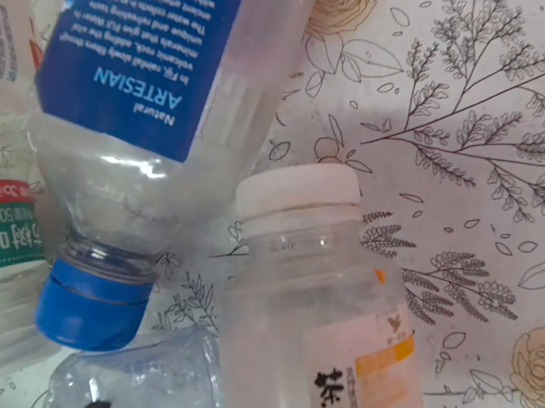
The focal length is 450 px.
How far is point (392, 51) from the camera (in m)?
0.18
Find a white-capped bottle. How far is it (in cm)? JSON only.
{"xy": [312, 337], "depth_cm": 11.2}
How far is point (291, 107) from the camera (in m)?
0.18
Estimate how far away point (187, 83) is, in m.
0.12
